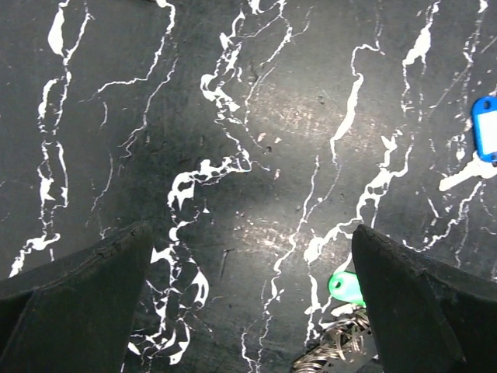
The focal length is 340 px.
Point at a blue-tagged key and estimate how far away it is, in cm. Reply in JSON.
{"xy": [489, 127], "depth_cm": 24.4}
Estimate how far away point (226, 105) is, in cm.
22.8
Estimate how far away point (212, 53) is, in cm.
22.2
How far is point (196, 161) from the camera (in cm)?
23.2
